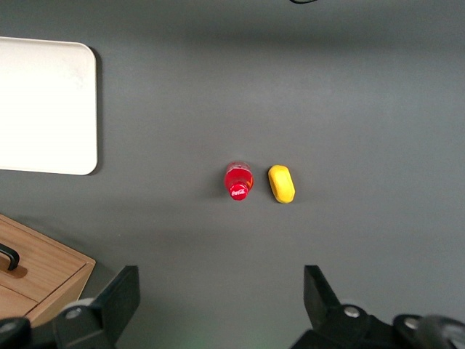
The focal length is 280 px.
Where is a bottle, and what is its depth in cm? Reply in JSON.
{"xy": [237, 178], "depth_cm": 45.5}
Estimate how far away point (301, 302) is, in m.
0.657
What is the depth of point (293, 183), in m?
0.607
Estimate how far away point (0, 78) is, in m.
0.568
